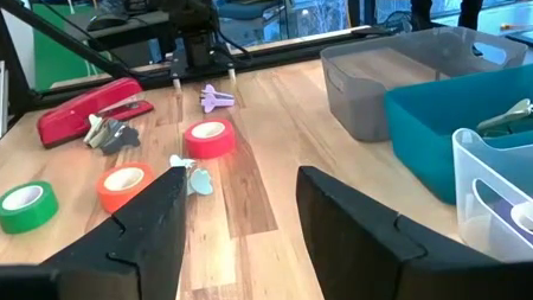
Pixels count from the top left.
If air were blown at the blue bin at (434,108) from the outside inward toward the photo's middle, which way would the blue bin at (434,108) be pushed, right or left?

left

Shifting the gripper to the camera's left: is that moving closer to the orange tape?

yes

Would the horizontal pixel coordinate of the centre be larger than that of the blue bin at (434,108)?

no

